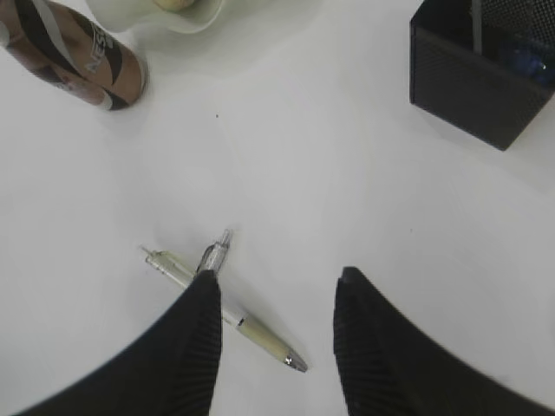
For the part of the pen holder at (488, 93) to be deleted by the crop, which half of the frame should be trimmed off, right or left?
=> Right.
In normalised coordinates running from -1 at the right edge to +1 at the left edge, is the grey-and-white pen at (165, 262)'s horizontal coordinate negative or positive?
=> Positive.
